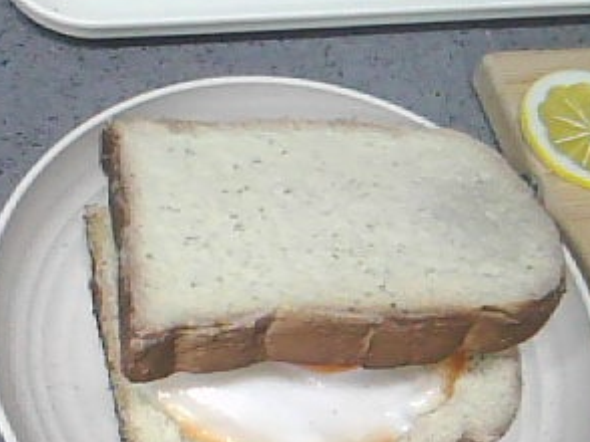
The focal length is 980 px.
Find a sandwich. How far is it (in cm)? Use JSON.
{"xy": [320, 294], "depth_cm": 27.3}
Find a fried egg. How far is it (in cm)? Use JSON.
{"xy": [271, 418], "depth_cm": 28.7}
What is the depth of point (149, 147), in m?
0.318
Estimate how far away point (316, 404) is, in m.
0.292
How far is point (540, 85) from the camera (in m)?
0.387
